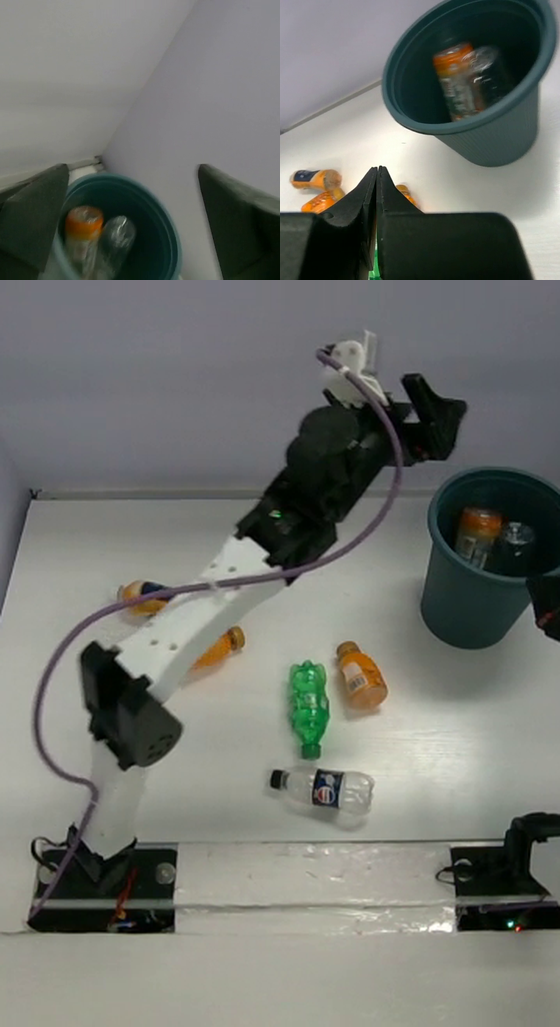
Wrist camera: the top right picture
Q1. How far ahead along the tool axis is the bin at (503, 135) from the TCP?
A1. Looks like 120 mm.

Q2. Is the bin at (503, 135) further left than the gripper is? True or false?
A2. False.

